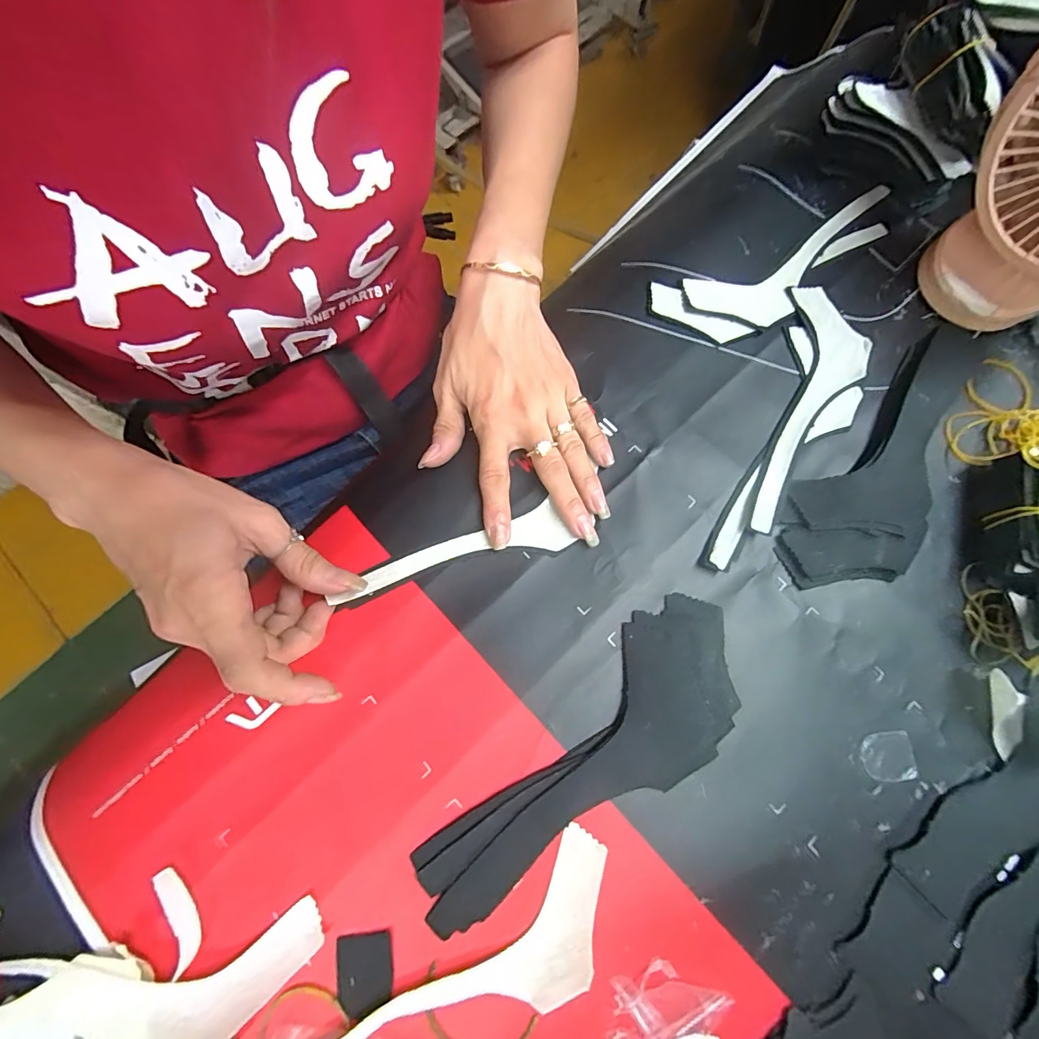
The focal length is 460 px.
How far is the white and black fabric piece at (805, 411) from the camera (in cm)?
29.3
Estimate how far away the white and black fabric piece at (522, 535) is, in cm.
27.6
